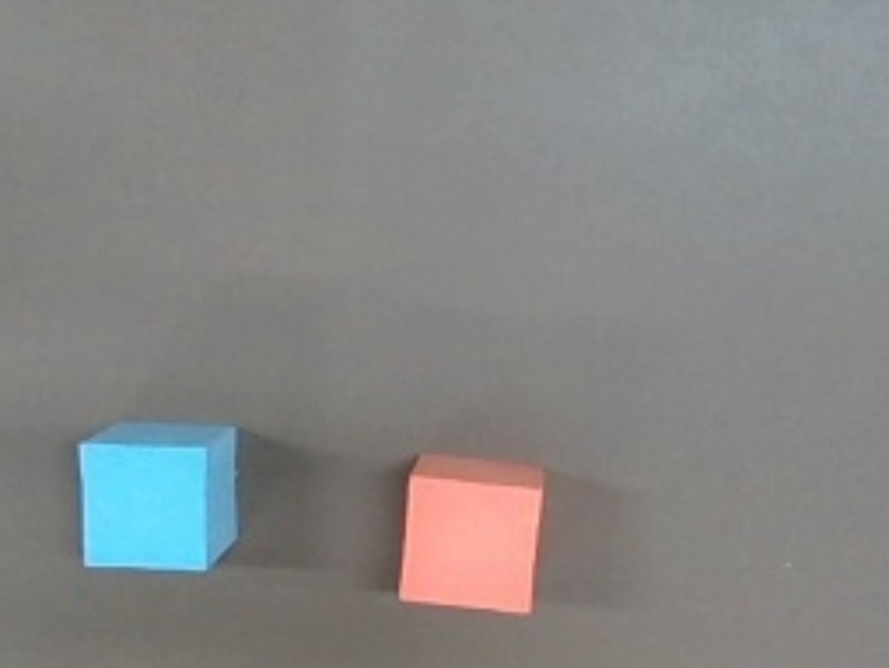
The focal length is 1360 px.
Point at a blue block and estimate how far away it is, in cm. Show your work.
Pixel: (155, 477)
Edge pixels: (159, 424), (159, 568)
Apparent size = 568 - 424 = 144 px
Physical size: about 6.7 cm
Depth = focal length * physical size / apparent size = 1360 * 6.7 / 144 = 63.3 cm
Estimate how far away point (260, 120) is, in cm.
65.4
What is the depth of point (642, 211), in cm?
65.7
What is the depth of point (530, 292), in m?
0.665
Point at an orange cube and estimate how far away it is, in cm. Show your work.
Pixel: (477, 508)
Edge pixels: (408, 528), (537, 539)
Apparent size = sqrt((537 - 408)^2 + (539 - 528)^2) = 129 px
Physical size: about 6.0 cm
Depth = focal length * physical size / apparent size = 1360 * 6.0 / 129 = 63.3 cm
